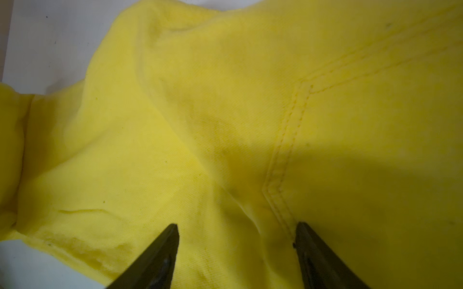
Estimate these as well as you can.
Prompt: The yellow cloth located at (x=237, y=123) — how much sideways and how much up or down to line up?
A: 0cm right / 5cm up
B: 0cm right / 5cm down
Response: A: 0cm right / 5cm up

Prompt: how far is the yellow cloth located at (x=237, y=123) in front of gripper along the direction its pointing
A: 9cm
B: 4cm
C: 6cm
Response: B: 4cm

